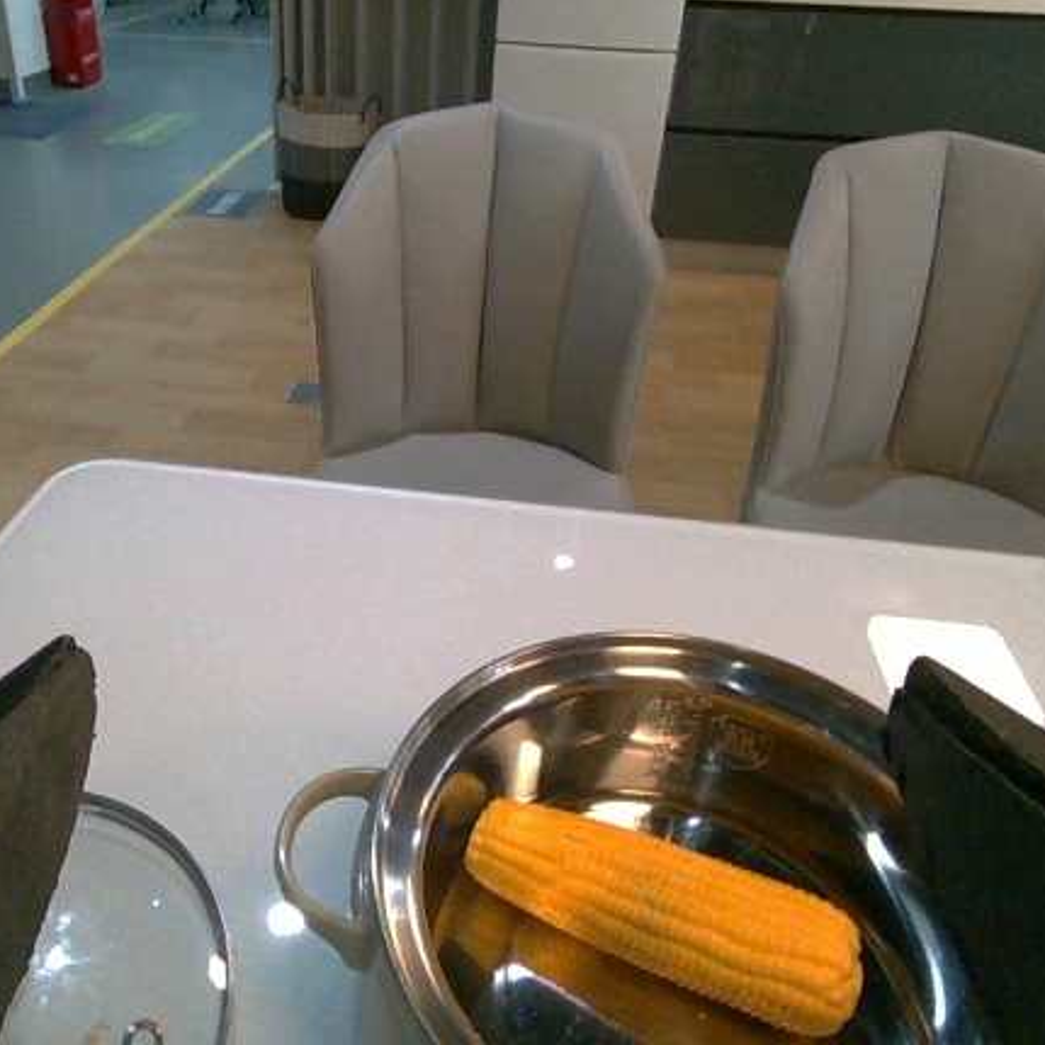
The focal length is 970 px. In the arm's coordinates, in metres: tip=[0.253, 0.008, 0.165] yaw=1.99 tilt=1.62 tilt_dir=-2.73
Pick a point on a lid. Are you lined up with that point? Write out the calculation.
Lid: pixel (122, 949)
Where the gripper would land if lowered vertically: below the picture
Gap right in the picture ≈ -0.129 m
Gap up in the picture ≈ 0.225 m
Picture right, in the arm's axes = (cos(yaw), sin(yaw)) = (cos(1.99), sin(1.99)) = (-0.407, 0.913)
Picture up, in the arm's axes = (-sin(yaw), cos(yaw)) = (-0.913, -0.407)
Move = gap right × picture right + gap up × picture up = -0.129 × (-0.407, 0.913) + 0.225 × (-0.913, -0.407) = (-0.153, -0.209) m
New position = tip + move = (0.253, 0.008) + (-0.153, -0.209) = (0.100, -0.201) m
Length of the move = √((-0.153)² + (-0.209)²) = 0.259 m
Lined up (within 0.02 m)? 0.259 ≥ 0.02, so no
